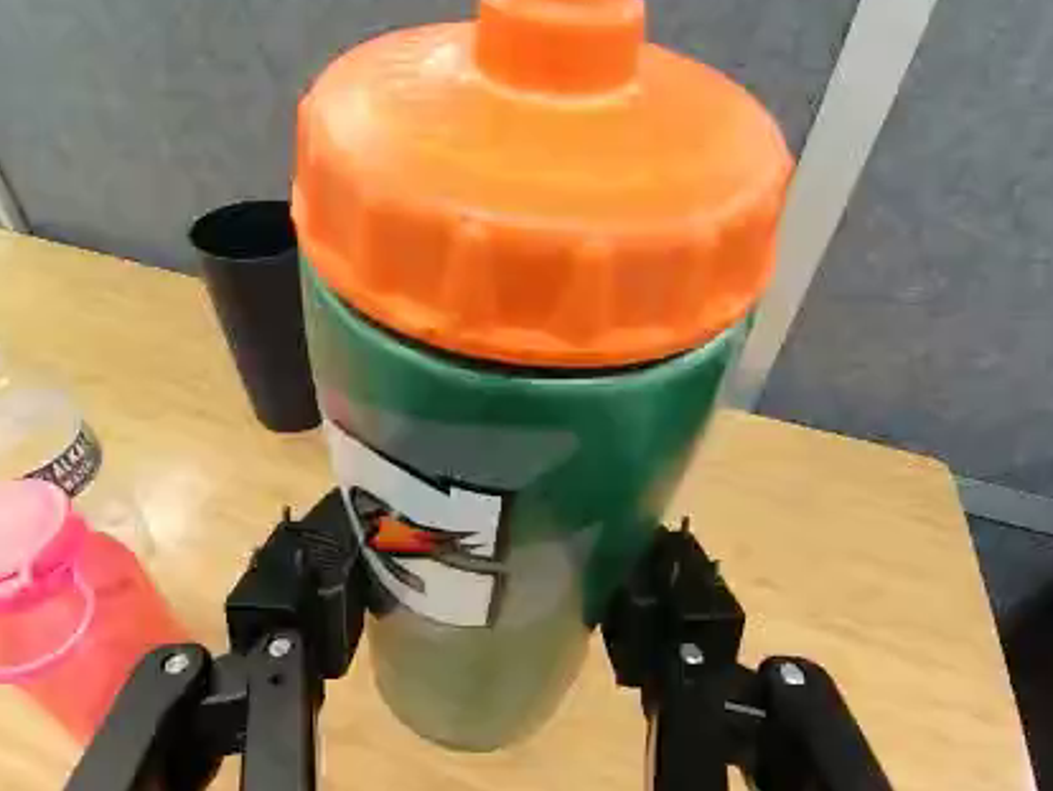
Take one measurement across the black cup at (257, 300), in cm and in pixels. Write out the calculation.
Real size ≈ 17.9 cm
Edges: (234, 203), (290, 430)
Apparent size = √((290 - 234)² + (430 - 203)²) = 234 px
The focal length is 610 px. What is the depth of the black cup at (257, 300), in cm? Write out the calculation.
Depth = focal length × real size / apparent size = 610 × 17.9 / 234 = 46.7 cm
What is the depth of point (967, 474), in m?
0.545
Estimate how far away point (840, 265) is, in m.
0.467
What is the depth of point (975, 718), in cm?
35.5
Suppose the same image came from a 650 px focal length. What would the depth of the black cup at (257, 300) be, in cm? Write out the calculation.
Depth = focal length × real size / apparent size = 650 × 17.9 / 234 = 49.7 cm
